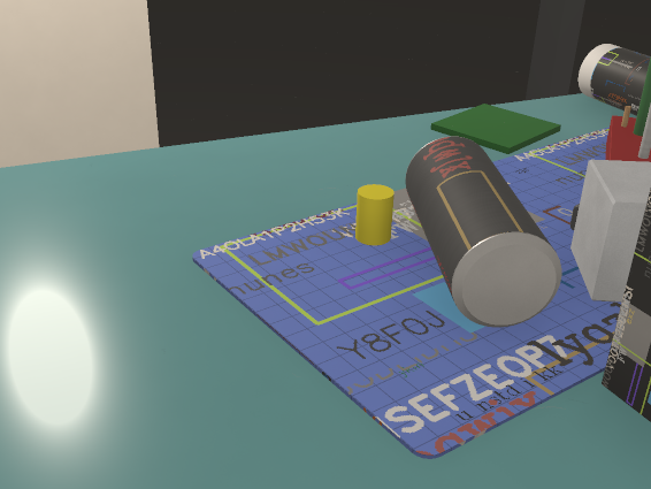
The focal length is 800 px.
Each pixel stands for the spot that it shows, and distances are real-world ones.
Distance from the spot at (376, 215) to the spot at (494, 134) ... 21.0 cm
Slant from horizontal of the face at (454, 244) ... 61°
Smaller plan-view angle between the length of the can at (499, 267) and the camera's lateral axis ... 85°
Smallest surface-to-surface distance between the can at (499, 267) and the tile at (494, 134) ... 11.4 cm
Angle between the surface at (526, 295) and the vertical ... 0°
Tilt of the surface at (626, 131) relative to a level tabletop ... 1°
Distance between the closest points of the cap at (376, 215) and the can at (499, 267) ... 1.2 cm
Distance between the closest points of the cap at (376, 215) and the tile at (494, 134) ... 16.9 cm
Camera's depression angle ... 28°
